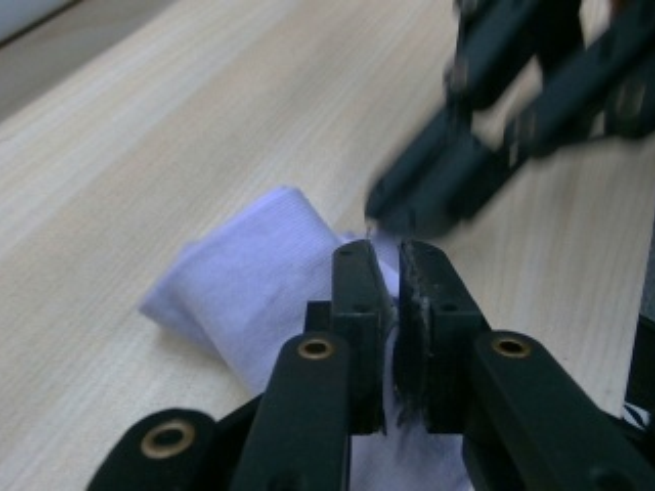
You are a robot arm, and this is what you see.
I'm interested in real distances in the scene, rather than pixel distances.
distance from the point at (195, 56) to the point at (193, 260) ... 13 centimeters.
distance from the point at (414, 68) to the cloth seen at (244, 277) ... 16 centimeters.
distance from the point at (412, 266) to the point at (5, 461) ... 11 centimeters.
